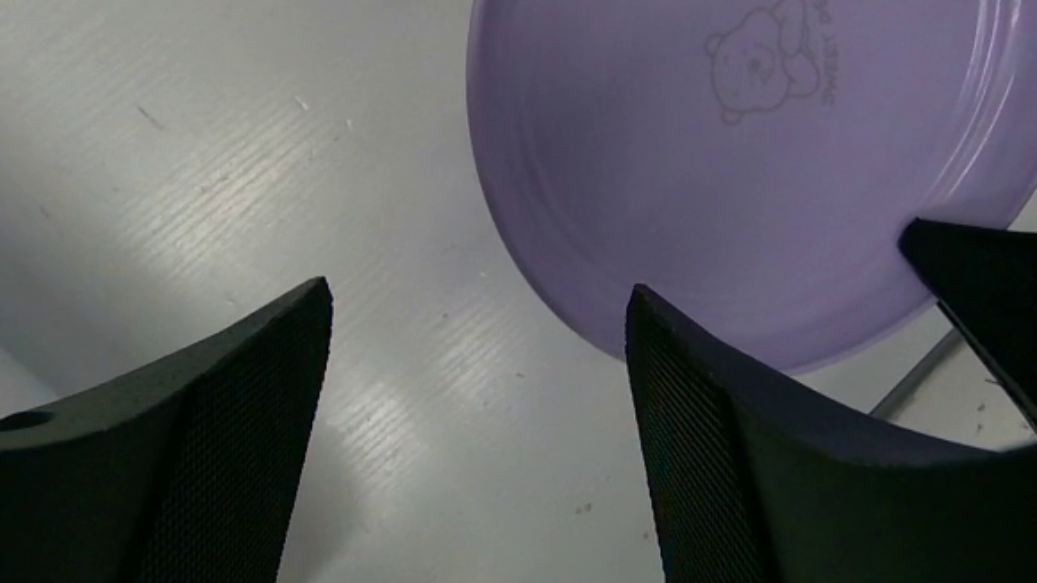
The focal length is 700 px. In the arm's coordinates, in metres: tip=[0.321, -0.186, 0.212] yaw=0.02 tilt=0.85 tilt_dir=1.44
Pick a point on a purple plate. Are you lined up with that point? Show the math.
Purple plate: at (777, 4)
Going straight down, the gripper lands at: (427, 229)
Error right in the picture ≈ 0.092 m
Error up in the picture ≈ 0.075 m
Picture right, in the arm's axes = (cos(yaw), sin(yaw)) = (cos(0.02), sin(0.02)) = (1.000, 0.020)
Picture up, in the arm's axes = (-sin(yaw), cos(yaw)) = (-0.020, 1.000)
Move = error right × picture right + error up × picture up = 0.092 × (1.000, 0.020) + 0.075 × (-0.020, 1.000) = (0.090, 0.077) m
Target = tip + move = (0.321, -0.186) + (0.090, 0.077) = (0.411, -0.109) m
Length of the move = √(0.090² + 0.077²) = 0.118 m
Lined up (within 0.02 m)? 0.118 ≥ 0.02, so no
